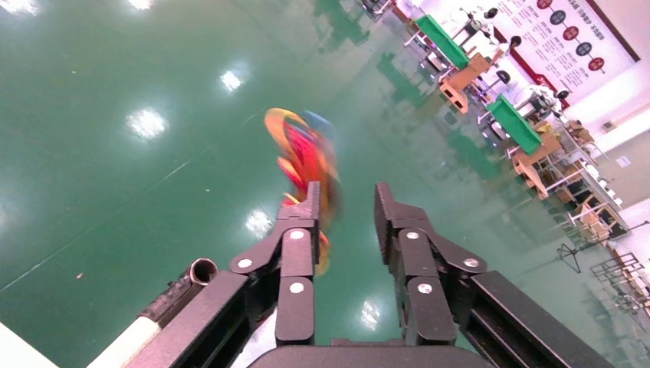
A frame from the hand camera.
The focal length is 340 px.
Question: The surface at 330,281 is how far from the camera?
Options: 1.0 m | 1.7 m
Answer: 1.7 m

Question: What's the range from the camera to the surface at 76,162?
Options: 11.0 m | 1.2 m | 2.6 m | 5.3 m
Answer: 1.2 m

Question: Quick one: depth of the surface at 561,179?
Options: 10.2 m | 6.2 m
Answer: 6.2 m

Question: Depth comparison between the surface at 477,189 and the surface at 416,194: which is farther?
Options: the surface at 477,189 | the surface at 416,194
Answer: the surface at 477,189

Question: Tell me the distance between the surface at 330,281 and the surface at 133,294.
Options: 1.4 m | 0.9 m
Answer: 0.9 m

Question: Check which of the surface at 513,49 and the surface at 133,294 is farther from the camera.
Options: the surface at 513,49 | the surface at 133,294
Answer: the surface at 513,49

